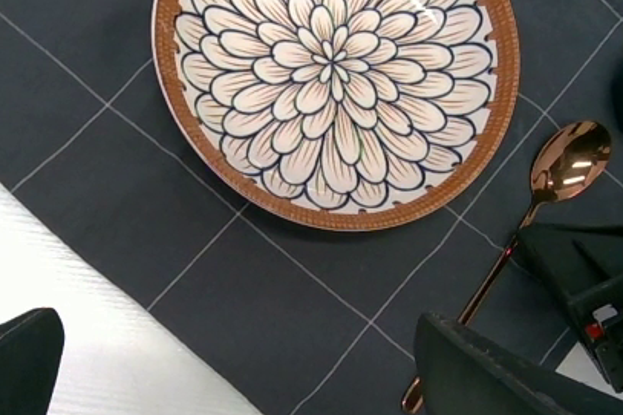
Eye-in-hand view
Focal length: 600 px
Is the gripper currently to the right of the copper spoon at pixel (574, 156), so that it must move left? (Y/N) -> N
Left or right: where is the flower-patterned plate at pixel (335, 39) relative to the jaws? Tell me briefly. -> I'd say right.
gripper pushed 30 centimetres where it points... still short of the flower-patterned plate at pixel (335, 39)? (Y/N) -> N
